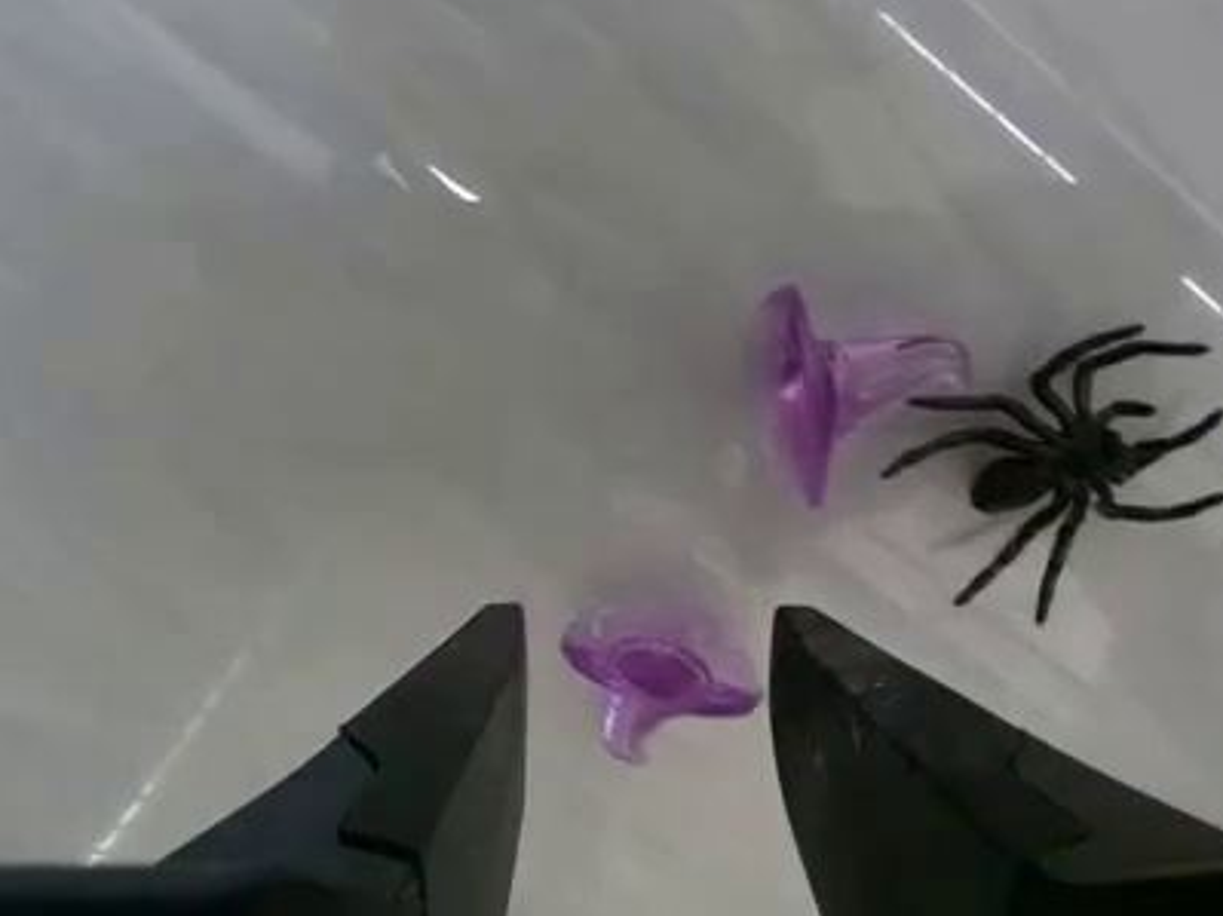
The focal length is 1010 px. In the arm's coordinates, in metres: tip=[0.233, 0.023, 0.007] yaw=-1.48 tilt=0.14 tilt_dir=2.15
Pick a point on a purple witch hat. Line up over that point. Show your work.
Purple witch hat: at (838, 378)
Spot straight below the gripper: (675, 607)
Gap right in the picture: about 0.016 m
Gap up in the picture: about 0.030 m
Picture right, in the arm's axes = (cos(yaw), sin(yaw)) = (cos(-1.48), sin(-1.48)) = (0.091, -0.996)
Picture up, in the arm's axes = (-sin(yaw), cos(yaw)) = (0.996, 0.091)
Move = gap right * picture right + gap up * picture up = 0.016 * (0.091, -0.996) + 0.030 * (0.996, 0.091) = (0.031, -0.013) m
Goal = tip + move = (0.233, 0.023) + (0.031, -0.013) = (0.264, 0.010) m
Distance to move = sqrt(0.031^2 + (-0.013)^2) = 0.034 m
Lined up before the move (within 0.02 m)? 0.034 >= 0.02, so no
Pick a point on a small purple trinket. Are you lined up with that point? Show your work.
Small purple trinket: at (654, 651)
Spot straight below the gripper: (675, 607)
Gap right in the picture: about -0.002 m
Gap up in the picture: about -0.005 m
Picture right, in the arm's axes = (cos(yaw), sin(yaw)) = (cos(-1.48), sin(-1.48)) = (0.091, -0.996)
Picture up, in the arm's axes = (-sin(yaw), cos(yaw)) = (0.996, 0.091)
Move = gap right * picture right + gap up * picture up = -0.002 * (0.091, -0.996) + (-0.005) * (0.996, 0.091) = (-0.005, 0.002) m
Goal = tip + move = (0.233, 0.023) + (-0.005, 0.002) = (0.228, 0.025) m
Distance to move = sqrt((-0.005)^2 + 0.002^2) = 0.005 m
Lined up (within 0.02 m)? 0.005 < 0.02, so yes
